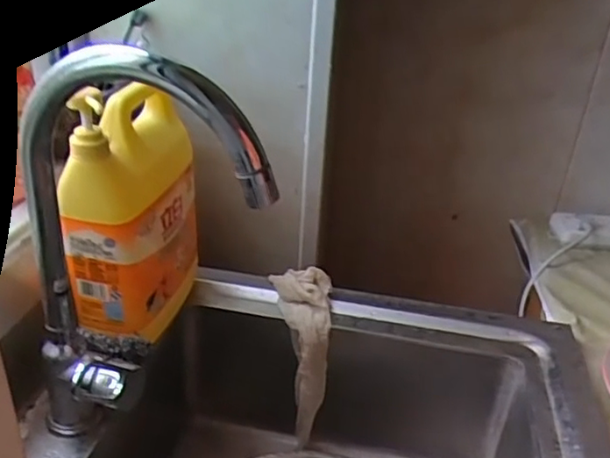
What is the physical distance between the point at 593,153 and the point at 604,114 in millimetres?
74

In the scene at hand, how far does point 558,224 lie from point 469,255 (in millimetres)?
238

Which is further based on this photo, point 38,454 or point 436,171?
point 436,171

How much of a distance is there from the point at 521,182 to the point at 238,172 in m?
0.992

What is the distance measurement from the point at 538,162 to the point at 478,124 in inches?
7.28

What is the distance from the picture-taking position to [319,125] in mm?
871

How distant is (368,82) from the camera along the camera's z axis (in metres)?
1.125

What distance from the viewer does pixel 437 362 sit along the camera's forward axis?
73.8 cm

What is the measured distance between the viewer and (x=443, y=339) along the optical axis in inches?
28.84

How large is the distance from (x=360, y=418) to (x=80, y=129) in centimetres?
51.2

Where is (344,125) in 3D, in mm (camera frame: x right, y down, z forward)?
(83, -214, 1254)

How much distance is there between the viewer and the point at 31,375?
61.2cm

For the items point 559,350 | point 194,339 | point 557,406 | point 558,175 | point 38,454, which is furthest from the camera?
point 558,175

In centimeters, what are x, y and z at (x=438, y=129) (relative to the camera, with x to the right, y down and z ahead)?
(25.9, -19.2, 116.6)

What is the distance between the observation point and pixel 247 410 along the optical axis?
0.831 m

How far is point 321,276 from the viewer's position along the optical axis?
2.560 feet

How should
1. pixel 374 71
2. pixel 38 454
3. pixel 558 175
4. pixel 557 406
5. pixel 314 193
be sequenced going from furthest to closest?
pixel 558 175 > pixel 374 71 > pixel 314 193 > pixel 557 406 > pixel 38 454

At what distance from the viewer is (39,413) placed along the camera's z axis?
0.584m

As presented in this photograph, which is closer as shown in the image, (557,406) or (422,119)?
(557,406)

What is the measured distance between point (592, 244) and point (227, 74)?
658 mm

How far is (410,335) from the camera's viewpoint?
29.03 inches

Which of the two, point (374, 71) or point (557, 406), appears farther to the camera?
point (374, 71)

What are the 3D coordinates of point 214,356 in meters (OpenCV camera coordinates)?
(-0.121, 0.170, 0.805)
